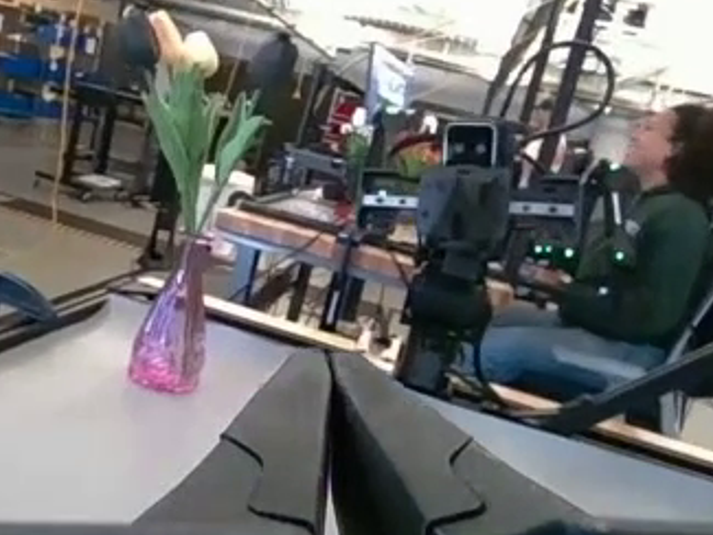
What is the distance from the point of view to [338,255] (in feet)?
5.95

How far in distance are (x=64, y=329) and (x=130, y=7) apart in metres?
5.12

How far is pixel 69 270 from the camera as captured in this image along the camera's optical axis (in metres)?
3.72

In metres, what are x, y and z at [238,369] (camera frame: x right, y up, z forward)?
(-0.124, -0.105, 0.725)

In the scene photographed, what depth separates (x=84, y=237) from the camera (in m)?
4.51

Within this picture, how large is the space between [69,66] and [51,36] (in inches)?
10.25

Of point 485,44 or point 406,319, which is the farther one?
point 485,44

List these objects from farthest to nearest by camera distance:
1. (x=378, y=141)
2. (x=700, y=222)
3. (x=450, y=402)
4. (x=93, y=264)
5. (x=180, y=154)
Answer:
(x=93, y=264)
(x=378, y=141)
(x=700, y=222)
(x=450, y=402)
(x=180, y=154)

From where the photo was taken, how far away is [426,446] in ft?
0.24

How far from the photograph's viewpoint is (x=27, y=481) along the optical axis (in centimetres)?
43.2

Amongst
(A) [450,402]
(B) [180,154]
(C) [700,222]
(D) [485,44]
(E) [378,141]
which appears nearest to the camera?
(B) [180,154]

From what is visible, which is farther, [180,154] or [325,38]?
[325,38]

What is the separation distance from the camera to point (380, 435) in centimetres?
7.7

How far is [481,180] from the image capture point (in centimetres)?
58.7

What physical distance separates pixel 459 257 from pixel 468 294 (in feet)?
0.15

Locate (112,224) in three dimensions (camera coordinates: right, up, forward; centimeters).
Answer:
(-181.2, 31.8, 510.2)

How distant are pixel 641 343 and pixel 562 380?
0.784 ft

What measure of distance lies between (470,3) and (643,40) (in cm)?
123.8

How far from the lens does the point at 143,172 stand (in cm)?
557.1

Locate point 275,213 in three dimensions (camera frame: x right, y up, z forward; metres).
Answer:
(-0.230, 0.149, 1.964)

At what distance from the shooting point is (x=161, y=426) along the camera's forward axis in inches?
21.99

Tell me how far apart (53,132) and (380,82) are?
3.37m

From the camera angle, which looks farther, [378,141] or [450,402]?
[378,141]
